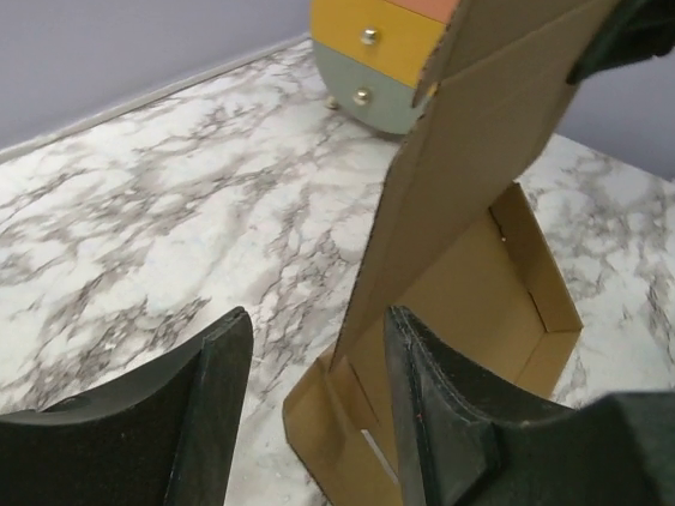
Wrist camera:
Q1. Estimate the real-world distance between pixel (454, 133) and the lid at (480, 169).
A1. about 65 mm

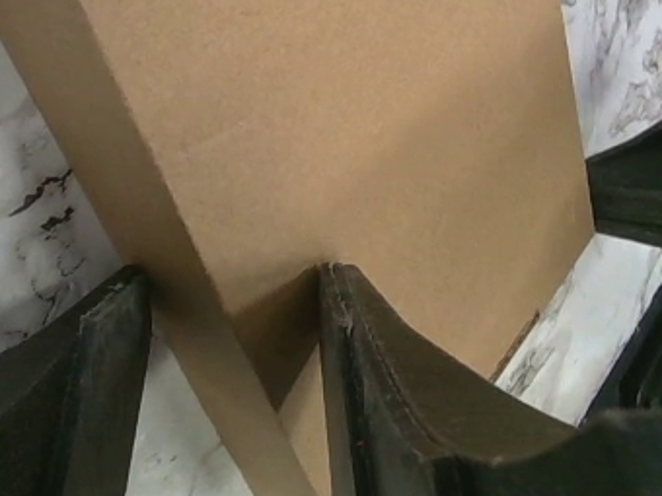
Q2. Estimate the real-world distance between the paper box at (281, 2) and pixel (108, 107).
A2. about 35 mm

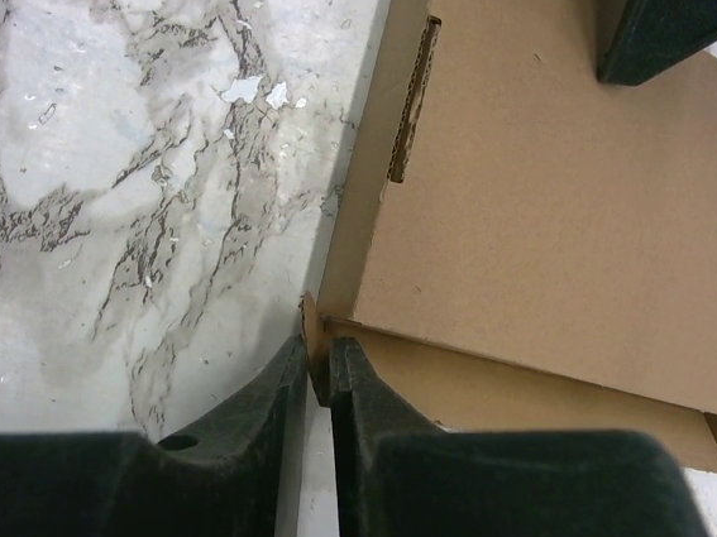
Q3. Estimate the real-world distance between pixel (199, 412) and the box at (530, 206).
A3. about 119 mm

